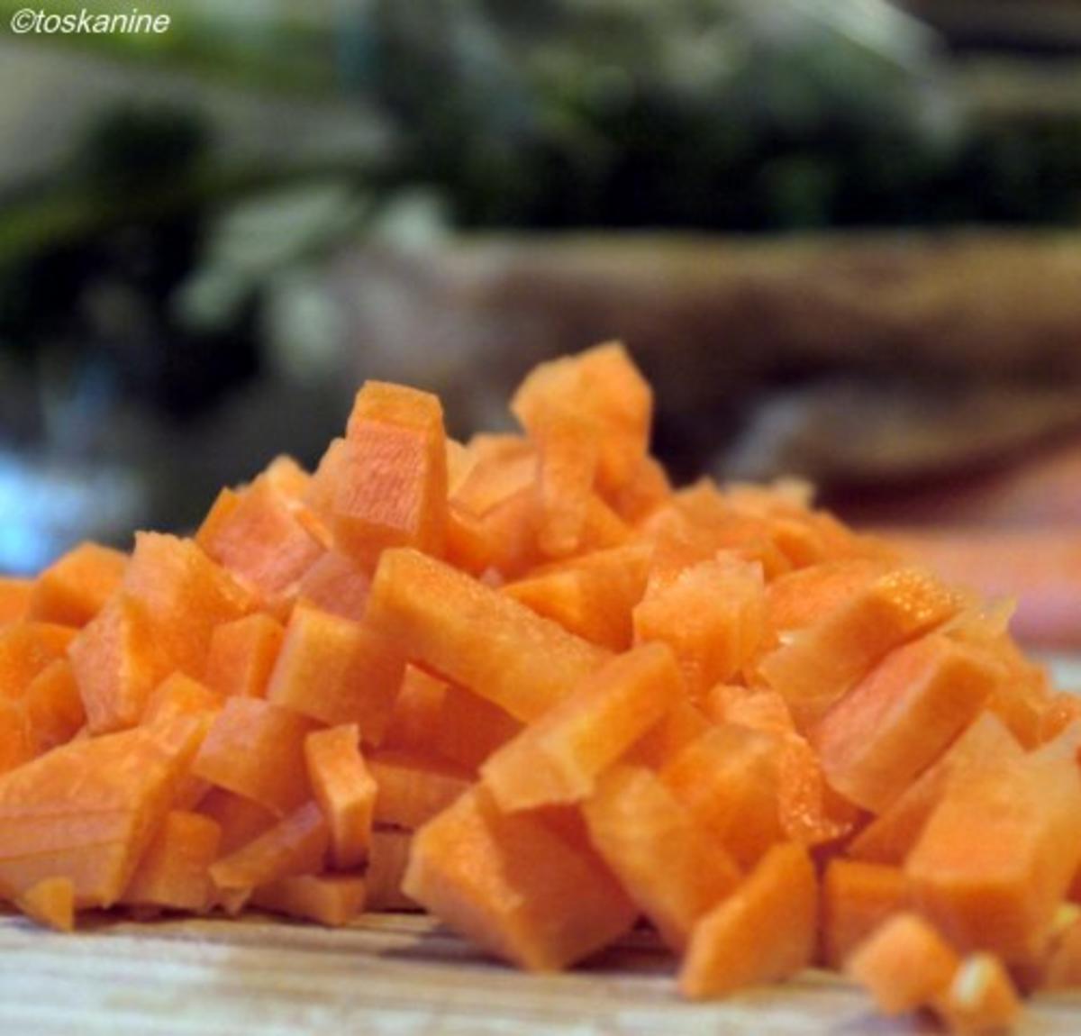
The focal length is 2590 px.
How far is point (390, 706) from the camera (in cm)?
19.1
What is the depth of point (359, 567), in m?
0.195
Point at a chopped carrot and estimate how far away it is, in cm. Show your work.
Pixel: (476, 634)
Endpoints: (374, 580), (573, 686)
Size in pixels = √((573 − 374)² + (686 − 580)²) = 225 px
Physical size ≈ 1.6 cm
Distance = focal length × physical size ÷ size in pixels = 2590 × 1.6 ÷ 225 = 18.4 cm
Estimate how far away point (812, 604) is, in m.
0.198
